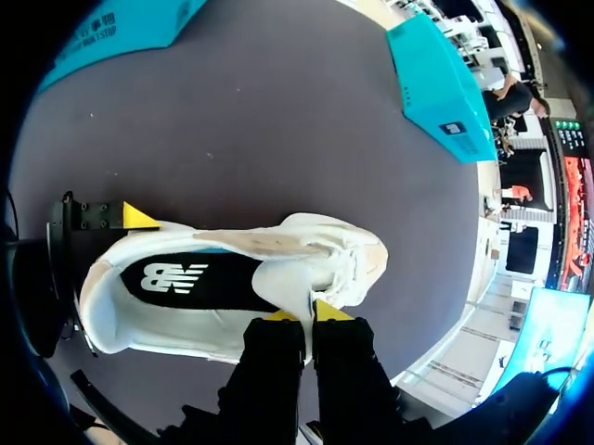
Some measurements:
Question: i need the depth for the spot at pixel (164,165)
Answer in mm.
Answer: about 145 millimetres

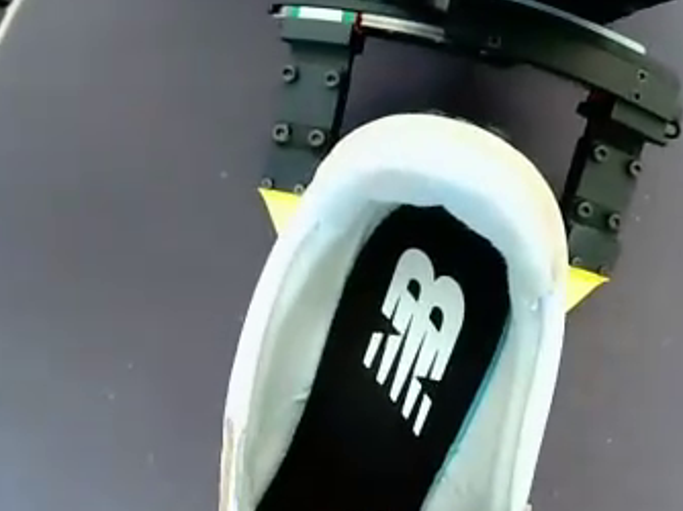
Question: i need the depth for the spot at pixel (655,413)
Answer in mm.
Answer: about 161 millimetres

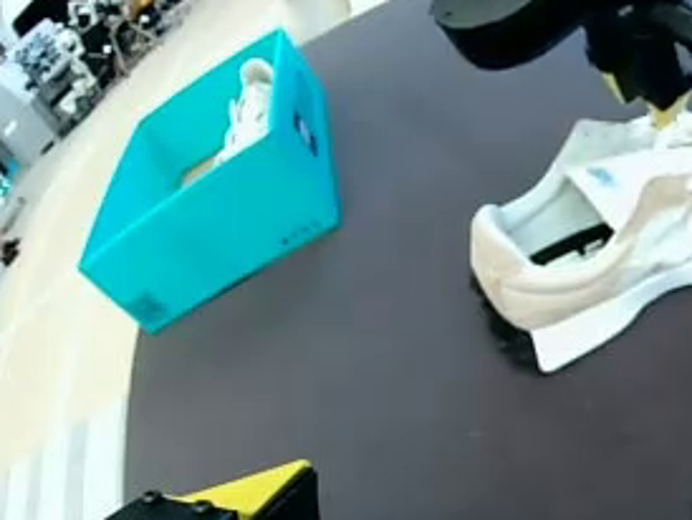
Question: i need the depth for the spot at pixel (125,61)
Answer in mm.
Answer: about 6609 millimetres

